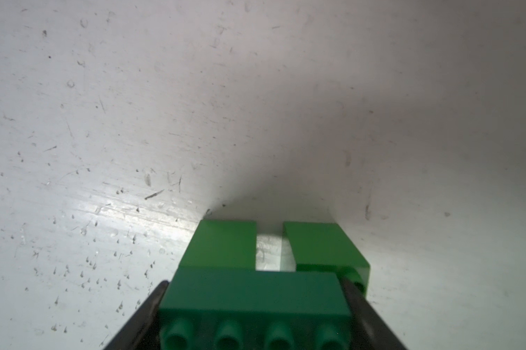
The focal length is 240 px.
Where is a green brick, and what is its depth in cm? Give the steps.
Position in the image: (241, 319)
Endpoints: (159, 318), (351, 318)
Size in the image = 351 - 159 = 192 px
Physical size: about 6.0 cm
Distance = focal length * physical size / size in the image = 240 * 6.0 / 192 = 7.5 cm
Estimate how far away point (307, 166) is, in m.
0.13
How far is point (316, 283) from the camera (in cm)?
8.4
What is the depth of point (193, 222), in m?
0.13
